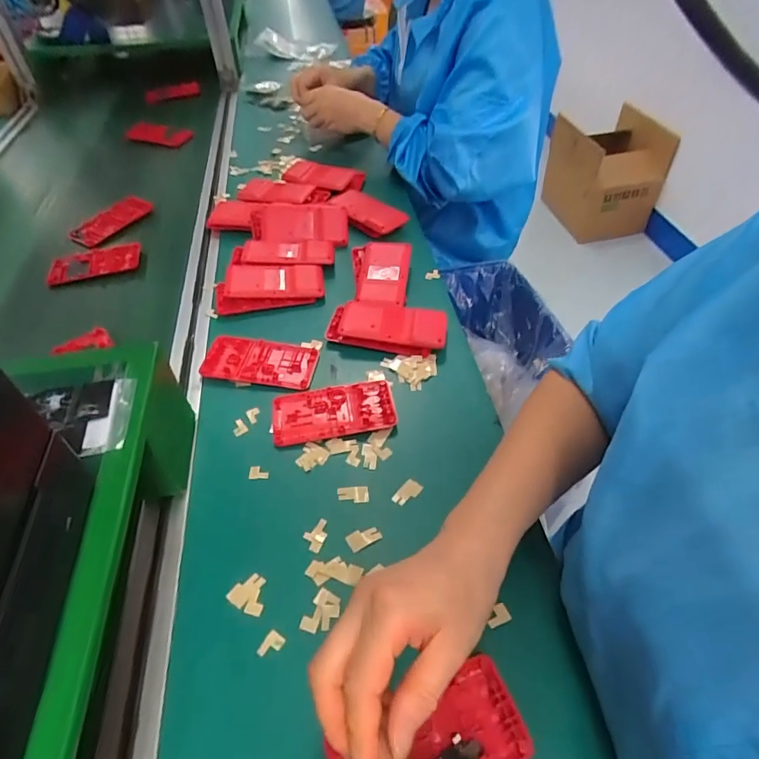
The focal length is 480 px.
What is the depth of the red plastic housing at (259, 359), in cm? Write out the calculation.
Edges: (206, 355), (315, 370)
Real size ≈ 12.3 cm
Size in pixels = √((315 − 206)² + (370 − 355)²) = 110 px
Distance = focal length × real size ÷ size in pixels = 480 × 12.3 ÷ 110 = 53.7 cm
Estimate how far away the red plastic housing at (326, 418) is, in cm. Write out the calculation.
Edges: (271, 423), (394, 401)
Real size ≈ 12.7 cm
Size in pixels = √((394 − 271)² + (423 − 401)²) = 125 px
Distance = focal length × real size ÷ size in pixels = 480 × 12.7 ÷ 125 = 48.8 cm
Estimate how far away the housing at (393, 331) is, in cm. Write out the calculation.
Edges: (329, 322), (447, 335)
Real size ≈ 13.8 cm
Size in pixels = √((447 − 329)² + (335 − 322)²) = 119 px
Distance = focal length × real size ÷ size in pixels = 480 × 13.8 ÷ 119 = 55.7 cm
